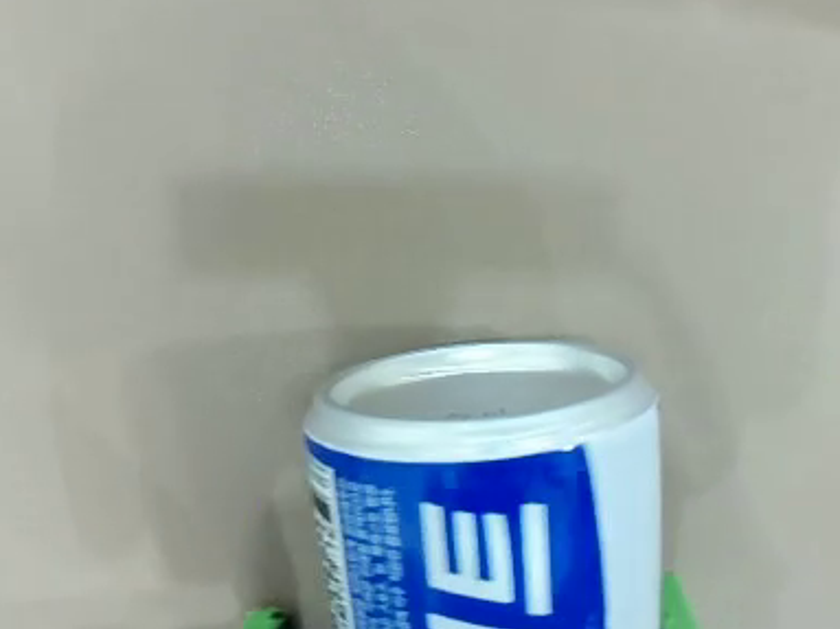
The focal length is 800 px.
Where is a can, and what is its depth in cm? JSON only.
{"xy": [485, 474], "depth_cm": 8.9}
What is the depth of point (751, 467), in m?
0.14
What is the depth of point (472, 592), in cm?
9.1
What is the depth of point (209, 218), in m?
0.13
